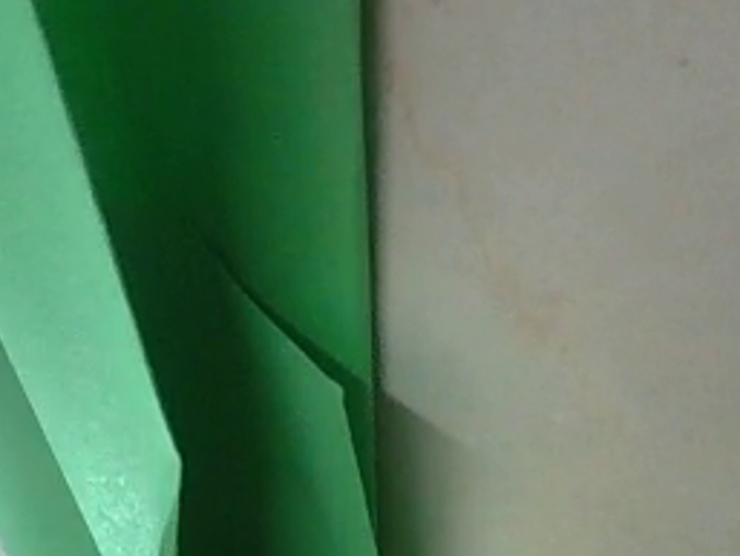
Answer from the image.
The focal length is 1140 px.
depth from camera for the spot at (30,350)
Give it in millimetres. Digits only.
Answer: 109
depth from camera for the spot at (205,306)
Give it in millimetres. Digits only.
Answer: 91
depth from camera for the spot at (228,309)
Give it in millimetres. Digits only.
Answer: 89
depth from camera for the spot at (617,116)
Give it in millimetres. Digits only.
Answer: 66
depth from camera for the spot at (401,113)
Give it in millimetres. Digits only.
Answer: 77
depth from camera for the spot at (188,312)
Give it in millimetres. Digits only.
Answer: 92
